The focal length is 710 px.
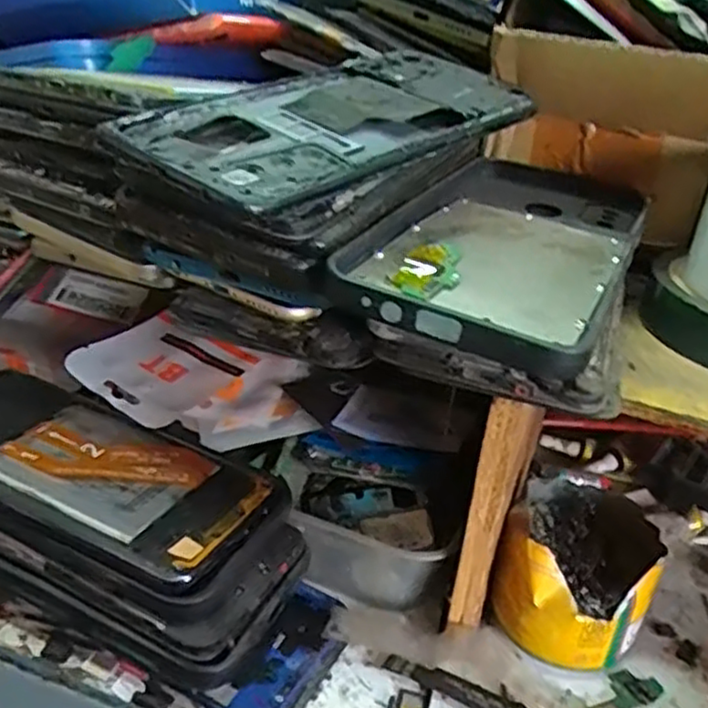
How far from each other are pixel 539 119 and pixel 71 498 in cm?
25.4

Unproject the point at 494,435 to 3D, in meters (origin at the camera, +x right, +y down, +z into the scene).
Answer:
(0.053, 0.030, 0.266)

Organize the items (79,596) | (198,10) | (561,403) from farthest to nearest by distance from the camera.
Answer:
(198,10) > (79,596) > (561,403)

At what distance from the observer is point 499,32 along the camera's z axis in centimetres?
27.7

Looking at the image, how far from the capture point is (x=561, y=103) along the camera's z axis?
0.998ft

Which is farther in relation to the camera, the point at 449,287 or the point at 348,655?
the point at 348,655

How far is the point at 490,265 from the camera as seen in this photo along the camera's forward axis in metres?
0.237

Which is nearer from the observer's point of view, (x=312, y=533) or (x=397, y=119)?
(x=397, y=119)

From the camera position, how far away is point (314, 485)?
355 millimetres

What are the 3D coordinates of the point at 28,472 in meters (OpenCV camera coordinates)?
(-0.133, 0.048, 0.291)

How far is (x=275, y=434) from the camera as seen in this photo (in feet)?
1.131

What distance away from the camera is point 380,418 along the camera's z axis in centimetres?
34.6

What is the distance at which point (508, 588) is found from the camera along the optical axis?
315 mm

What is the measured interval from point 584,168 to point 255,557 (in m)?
0.221

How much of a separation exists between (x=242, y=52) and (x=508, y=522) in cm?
27.0

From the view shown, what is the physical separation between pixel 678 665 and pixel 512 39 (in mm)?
279

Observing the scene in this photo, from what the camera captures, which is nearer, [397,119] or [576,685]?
[397,119]

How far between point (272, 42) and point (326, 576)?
27.2 centimetres

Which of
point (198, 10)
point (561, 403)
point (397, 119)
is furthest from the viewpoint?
point (198, 10)

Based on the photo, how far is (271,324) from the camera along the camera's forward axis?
244 millimetres

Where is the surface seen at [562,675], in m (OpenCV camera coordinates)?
(0.090, 0.139, 0.309)

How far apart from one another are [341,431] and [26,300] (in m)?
0.255

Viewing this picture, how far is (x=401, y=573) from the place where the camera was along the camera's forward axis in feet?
1.056
